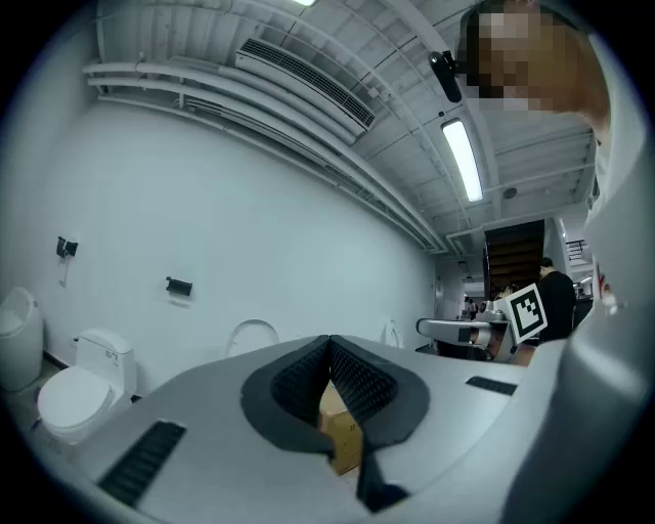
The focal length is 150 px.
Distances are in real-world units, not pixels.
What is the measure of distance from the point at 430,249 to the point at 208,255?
12.813 feet

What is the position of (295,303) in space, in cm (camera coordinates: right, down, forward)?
(-28.0, 36.2, 133.4)

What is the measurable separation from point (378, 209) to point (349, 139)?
1060 millimetres

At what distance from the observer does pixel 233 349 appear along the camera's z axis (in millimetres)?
799

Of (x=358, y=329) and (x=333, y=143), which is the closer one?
(x=333, y=143)

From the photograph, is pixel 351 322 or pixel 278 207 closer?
pixel 278 207

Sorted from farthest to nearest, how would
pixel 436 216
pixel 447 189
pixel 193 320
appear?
1. pixel 436 216
2. pixel 447 189
3. pixel 193 320

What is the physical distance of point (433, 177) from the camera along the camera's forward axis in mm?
1745

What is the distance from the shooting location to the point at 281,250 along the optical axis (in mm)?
1345

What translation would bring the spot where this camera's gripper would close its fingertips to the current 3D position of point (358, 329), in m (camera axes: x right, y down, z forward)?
(0.367, 0.725, 1.603)

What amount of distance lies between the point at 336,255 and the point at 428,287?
2734 millimetres

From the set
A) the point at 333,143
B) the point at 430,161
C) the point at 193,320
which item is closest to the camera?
the point at 193,320

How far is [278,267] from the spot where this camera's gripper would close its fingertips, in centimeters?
126.7

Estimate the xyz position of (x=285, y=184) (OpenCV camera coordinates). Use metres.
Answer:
(-0.427, -0.802, 1.455)

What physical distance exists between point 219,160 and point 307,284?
1431mm

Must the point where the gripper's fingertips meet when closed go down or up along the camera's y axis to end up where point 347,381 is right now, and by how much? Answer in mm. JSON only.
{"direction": "down", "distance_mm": 23}

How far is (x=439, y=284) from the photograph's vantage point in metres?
3.615

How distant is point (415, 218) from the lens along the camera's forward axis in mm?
2294

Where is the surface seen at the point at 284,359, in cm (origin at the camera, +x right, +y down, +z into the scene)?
(-2.3, 5.3, 7.5)

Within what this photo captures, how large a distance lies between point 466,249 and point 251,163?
4535mm

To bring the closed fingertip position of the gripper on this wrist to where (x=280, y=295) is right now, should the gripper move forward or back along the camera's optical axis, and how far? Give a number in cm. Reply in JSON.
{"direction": "forward", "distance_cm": 116.3}

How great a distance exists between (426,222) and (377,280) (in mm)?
1313

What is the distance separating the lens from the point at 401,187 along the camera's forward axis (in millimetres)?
2098

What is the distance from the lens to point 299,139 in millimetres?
1231

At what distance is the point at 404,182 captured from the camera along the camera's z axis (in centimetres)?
199.2

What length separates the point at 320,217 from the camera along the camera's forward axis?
1.650 metres
